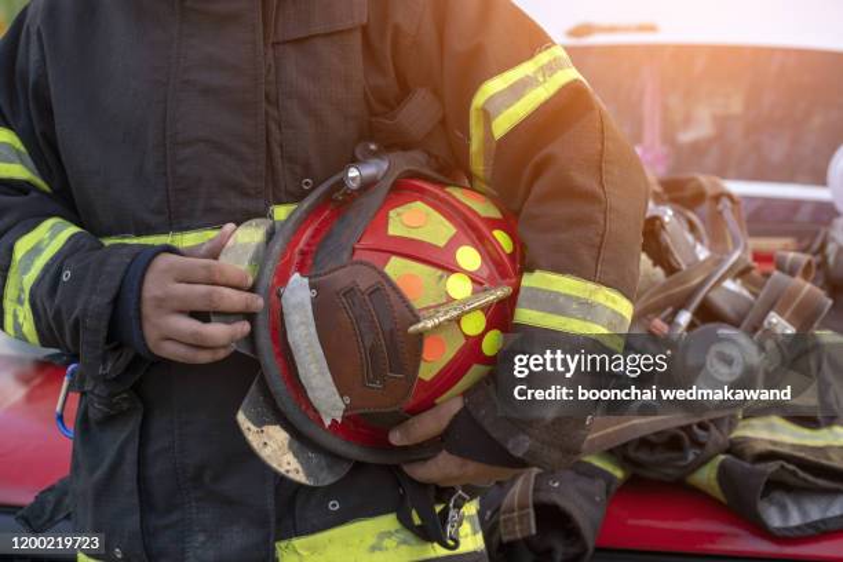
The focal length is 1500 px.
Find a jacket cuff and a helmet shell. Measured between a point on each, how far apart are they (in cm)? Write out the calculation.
Jacket cuff: pixel (101, 316), depth ≈ 134.0 cm
Helmet shell: pixel (427, 276), depth ≈ 133.3 cm
Difference in the image plane ≈ 29.4 cm
Depth difference = 134.0 − 133.3 = 0.7 cm
Distance = √(difference in the image plane² + depth difference²) = √(29.4² + 0.7²) = 29.4 cm
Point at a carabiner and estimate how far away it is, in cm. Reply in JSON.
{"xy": [65, 401], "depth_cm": 165.7}
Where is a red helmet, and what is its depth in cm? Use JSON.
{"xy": [382, 310], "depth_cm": 130.6}
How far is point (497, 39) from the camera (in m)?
1.38
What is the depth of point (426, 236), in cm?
135.0
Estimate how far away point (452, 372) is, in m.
1.35
